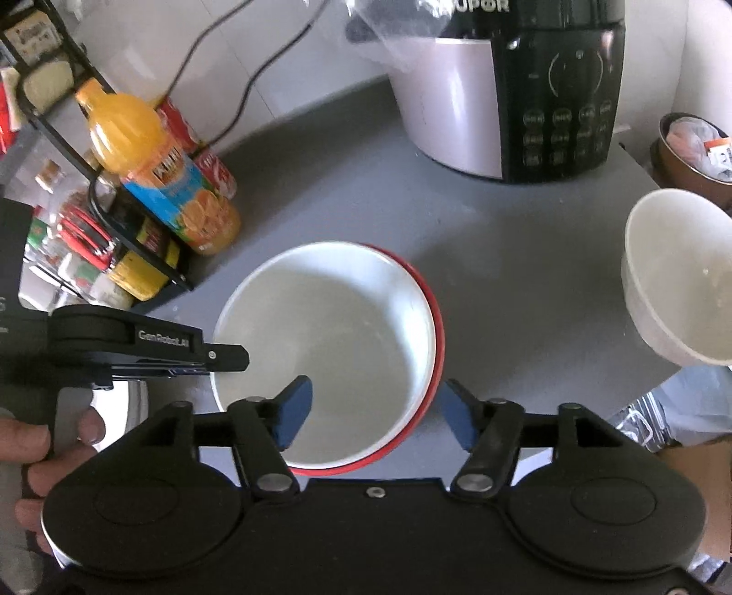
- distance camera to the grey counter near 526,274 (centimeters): 29.1
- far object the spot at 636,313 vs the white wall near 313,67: white wall near 313,67
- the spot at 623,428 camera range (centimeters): 60.6
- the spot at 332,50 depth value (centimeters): 38.9
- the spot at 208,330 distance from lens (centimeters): 37.6
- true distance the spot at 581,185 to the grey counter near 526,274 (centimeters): 14.0
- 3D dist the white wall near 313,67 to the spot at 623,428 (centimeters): 95.7
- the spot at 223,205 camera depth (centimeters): 40.1
